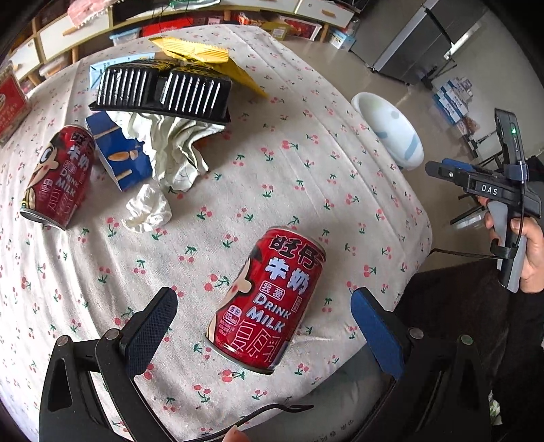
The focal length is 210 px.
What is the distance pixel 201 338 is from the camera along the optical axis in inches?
5.15

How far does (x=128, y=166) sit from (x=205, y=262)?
0.324 ft

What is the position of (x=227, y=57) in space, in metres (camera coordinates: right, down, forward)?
(-0.029, -0.129, 0.115)

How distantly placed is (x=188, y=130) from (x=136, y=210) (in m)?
0.069

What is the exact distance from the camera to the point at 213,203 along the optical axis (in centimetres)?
16.3

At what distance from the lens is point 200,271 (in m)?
0.145

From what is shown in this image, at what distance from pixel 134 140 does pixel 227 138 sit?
0.290ft

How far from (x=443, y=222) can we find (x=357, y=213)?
3.483 ft

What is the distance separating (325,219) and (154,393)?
208mm

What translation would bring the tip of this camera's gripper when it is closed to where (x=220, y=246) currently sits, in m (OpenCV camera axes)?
(-0.034, -0.022, 0.024)

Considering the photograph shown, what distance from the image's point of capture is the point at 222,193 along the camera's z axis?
0.167m

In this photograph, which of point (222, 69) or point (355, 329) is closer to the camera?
point (222, 69)

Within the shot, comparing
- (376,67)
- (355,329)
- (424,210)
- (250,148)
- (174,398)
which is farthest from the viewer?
(376,67)

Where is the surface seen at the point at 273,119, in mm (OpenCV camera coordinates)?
(8, -122, 208)

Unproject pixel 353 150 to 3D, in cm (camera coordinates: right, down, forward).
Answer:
(10.9, -9.9, 23.0)

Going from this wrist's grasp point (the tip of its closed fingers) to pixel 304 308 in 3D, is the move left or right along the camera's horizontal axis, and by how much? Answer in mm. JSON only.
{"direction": "right", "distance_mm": 23}

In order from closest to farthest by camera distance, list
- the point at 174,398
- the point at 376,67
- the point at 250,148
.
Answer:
the point at 174,398 → the point at 250,148 → the point at 376,67

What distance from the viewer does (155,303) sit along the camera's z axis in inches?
3.35

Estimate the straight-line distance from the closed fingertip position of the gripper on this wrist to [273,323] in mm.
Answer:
33

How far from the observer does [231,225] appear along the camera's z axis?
16.1 cm

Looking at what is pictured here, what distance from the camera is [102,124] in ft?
0.426

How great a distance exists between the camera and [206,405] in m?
0.112

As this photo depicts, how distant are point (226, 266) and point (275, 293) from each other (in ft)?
0.188

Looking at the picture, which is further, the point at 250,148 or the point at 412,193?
the point at 412,193

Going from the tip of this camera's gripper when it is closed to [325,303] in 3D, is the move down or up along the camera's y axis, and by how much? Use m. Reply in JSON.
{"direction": "down", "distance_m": 0.027}

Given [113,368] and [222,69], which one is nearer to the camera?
[113,368]

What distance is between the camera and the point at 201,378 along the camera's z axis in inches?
4.71
